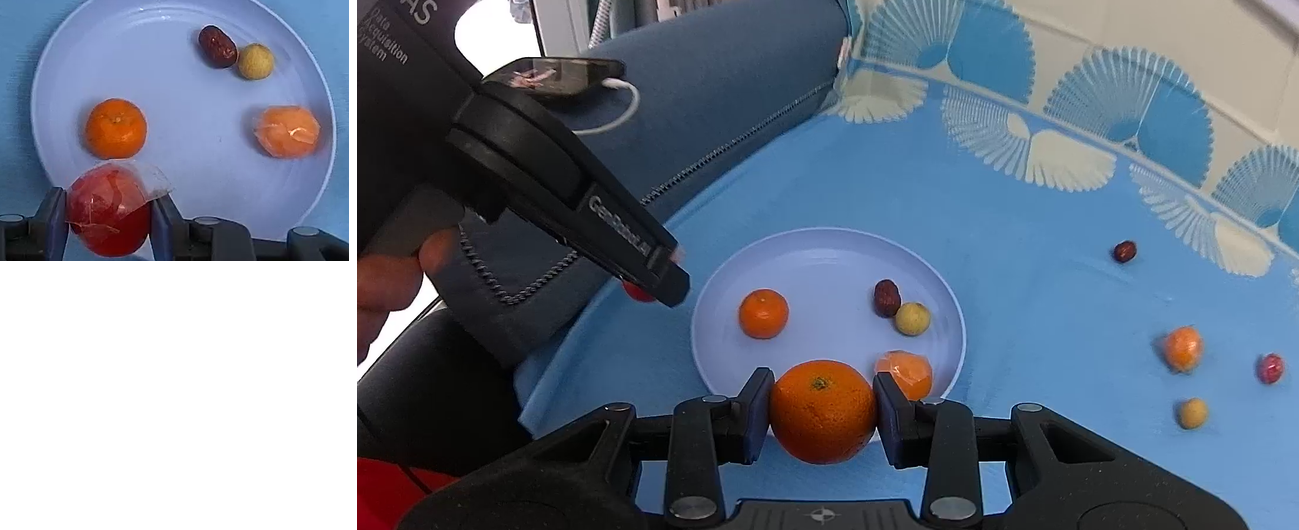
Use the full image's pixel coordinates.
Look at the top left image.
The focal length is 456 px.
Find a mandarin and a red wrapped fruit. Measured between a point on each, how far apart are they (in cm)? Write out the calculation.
Mandarin: pixel (116, 128), depth ~ 26.1 cm
Red wrapped fruit: pixel (109, 216), depth ~ 12.8 cm
Gap in the image plane ~ 1.5 cm
Depth gap = 26.1 - 12.8 = 13.3 cm
Distance = sqrt(gap in the image plane**2 + depth gap**2) = sqrt(1.5**2 + 13.3**2) = 13.4 cm
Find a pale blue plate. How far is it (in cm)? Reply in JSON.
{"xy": [246, 201], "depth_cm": 27.0}
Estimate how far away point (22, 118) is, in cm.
28.3
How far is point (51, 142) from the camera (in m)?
0.27
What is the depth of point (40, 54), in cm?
30.6
